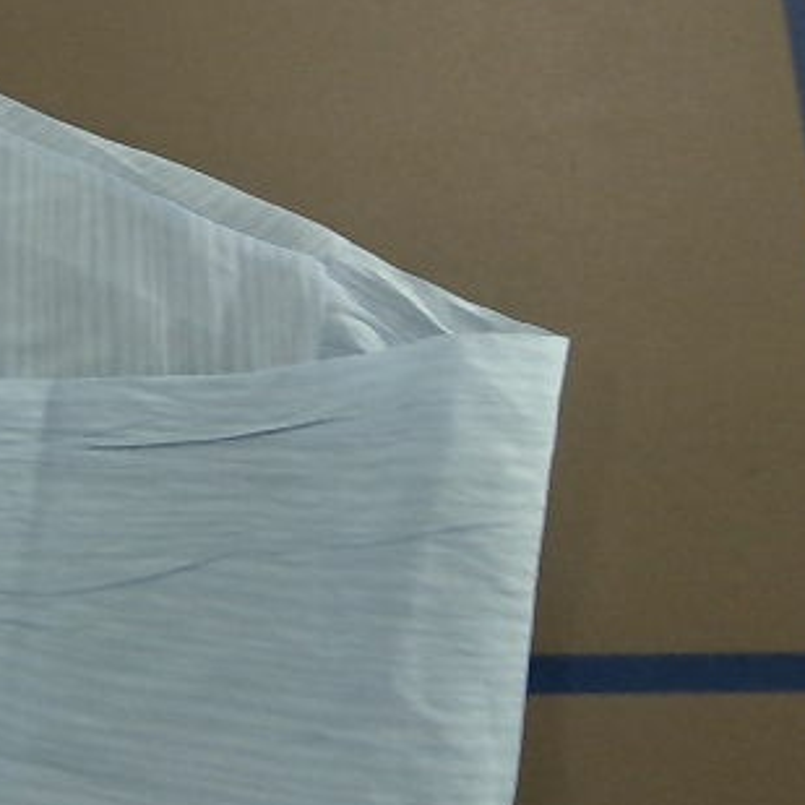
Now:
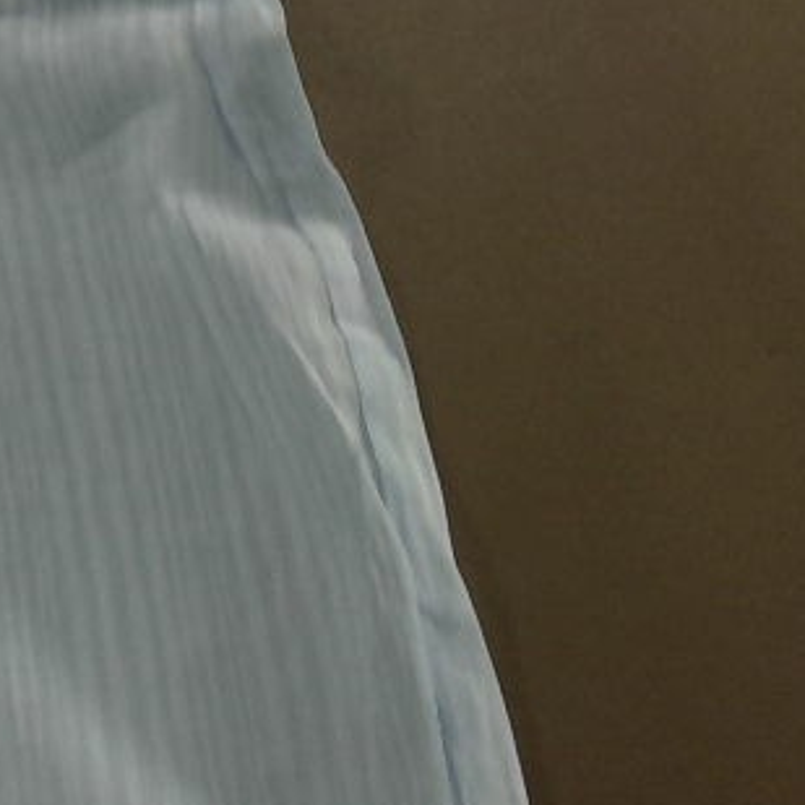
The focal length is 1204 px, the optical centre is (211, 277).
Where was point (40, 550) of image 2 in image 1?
out of view
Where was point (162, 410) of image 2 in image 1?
out of view
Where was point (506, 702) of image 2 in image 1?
out of view
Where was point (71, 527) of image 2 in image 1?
out of view
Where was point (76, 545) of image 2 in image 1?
out of view
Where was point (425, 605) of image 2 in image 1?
out of view
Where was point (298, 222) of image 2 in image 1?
out of view
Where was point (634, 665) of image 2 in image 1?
out of view
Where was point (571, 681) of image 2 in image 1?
out of view
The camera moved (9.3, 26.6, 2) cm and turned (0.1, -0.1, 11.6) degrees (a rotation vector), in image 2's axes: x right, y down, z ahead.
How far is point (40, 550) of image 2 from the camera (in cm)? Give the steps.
Match in image 1: out of view, so can't triangulate
Depth ~ 23.4 cm
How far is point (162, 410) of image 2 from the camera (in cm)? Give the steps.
Match in image 1: out of view, so can't triangulate
Depth ~ 23.7 cm
